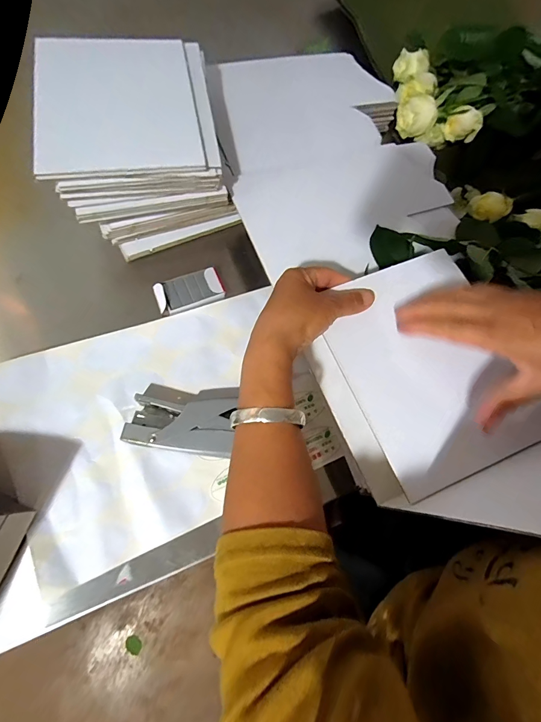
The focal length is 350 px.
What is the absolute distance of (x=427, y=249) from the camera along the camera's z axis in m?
0.41

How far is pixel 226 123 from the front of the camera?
44.5 centimetres

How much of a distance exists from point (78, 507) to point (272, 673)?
0.827 feet

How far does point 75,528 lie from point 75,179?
1.084 feet

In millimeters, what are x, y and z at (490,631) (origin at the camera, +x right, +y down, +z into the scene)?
(99, 122, 157)

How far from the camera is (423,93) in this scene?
0.49 meters

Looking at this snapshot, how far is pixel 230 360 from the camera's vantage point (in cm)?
40.0

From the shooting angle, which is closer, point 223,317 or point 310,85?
point 223,317

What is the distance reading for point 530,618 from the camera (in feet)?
0.46

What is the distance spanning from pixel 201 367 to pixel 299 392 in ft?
0.38

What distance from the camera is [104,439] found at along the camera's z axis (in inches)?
13.95

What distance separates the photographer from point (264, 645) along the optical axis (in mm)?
166

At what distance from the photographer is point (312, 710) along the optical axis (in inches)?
5.70

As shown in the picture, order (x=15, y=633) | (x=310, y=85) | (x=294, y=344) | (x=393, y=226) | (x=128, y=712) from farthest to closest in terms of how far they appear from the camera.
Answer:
(x=128, y=712) → (x=310, y=85) → (x=393, y=226) → (x=15, y=633) → (x=294, y=344)

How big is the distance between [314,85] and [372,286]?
1.165ft

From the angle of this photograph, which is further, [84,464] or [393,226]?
[393,226]

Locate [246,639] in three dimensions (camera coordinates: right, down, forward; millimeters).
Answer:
(-12, 135, 169)

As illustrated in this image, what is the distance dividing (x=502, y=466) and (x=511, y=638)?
0.546 feet

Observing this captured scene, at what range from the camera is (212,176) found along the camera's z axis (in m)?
0.36

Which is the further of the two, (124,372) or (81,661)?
(81,661)

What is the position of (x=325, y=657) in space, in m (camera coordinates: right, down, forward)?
(0.025, 0.138, 0.162)

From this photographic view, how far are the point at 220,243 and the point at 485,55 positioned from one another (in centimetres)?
47.3

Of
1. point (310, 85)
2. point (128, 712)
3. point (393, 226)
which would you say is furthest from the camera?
point (128, 712)
